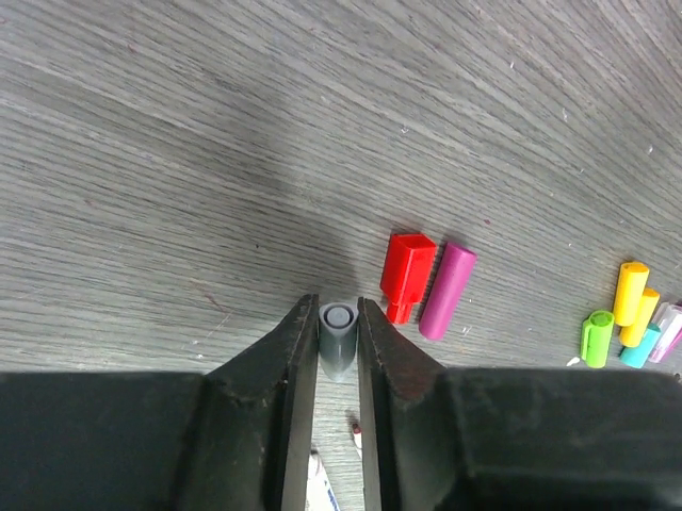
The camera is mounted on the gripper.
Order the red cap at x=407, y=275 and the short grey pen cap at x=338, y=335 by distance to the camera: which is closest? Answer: short grey pen cap
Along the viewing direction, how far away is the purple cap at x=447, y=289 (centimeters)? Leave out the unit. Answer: 16.1
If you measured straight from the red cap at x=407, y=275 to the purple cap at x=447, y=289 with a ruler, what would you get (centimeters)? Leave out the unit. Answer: 2.4
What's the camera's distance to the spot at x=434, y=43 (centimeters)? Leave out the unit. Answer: 12.1
